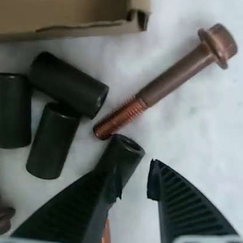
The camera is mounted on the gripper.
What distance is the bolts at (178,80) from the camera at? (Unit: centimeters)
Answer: 12.2 centimeters
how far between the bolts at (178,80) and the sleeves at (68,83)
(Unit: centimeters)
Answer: 5.0 centimeters
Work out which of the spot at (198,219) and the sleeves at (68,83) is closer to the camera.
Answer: the spot at (198,219)
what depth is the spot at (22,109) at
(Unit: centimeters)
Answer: 13.2 centimeters
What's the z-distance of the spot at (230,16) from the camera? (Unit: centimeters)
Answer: 12.1 centimeters
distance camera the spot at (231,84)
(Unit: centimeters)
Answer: 12.7 centimeters
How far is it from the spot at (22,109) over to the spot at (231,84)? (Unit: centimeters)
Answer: 10.2 centimeters
